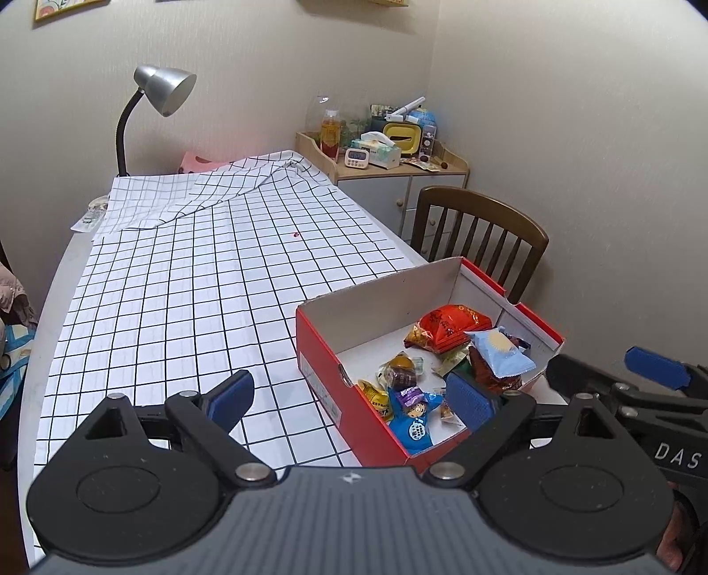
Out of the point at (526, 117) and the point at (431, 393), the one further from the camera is the point at (526, 117).
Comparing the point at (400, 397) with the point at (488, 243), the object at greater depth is the point at (488, 243).
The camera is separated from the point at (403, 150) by 120.7 cm.
